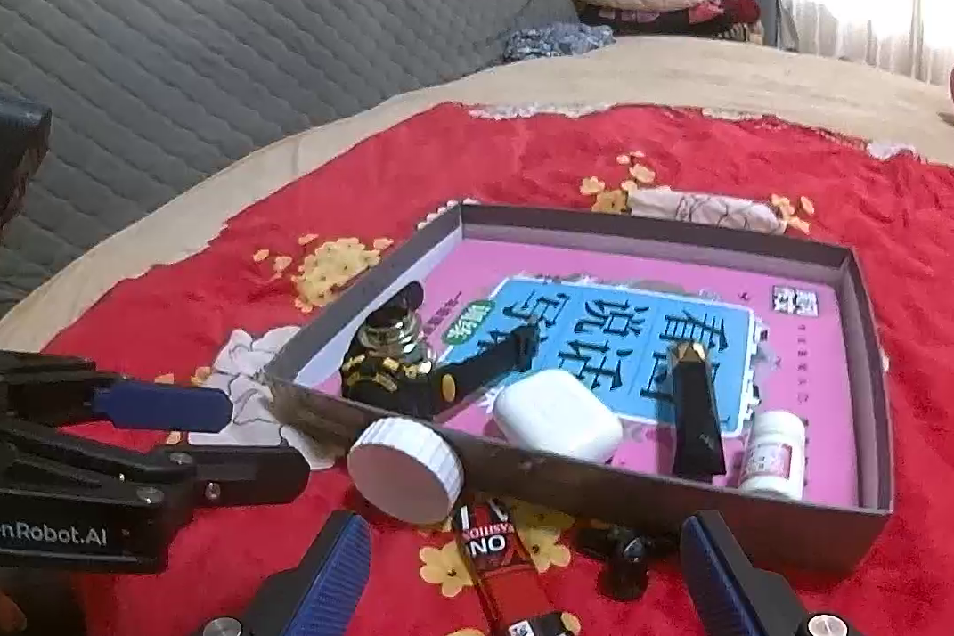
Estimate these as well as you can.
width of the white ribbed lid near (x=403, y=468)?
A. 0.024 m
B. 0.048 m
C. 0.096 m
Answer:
B
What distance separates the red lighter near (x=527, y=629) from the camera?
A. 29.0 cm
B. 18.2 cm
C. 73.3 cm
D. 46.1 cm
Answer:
B
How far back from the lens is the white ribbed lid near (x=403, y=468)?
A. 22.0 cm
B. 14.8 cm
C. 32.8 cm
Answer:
A
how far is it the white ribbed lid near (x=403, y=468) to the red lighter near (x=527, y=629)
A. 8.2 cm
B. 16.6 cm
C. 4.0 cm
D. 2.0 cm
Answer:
A
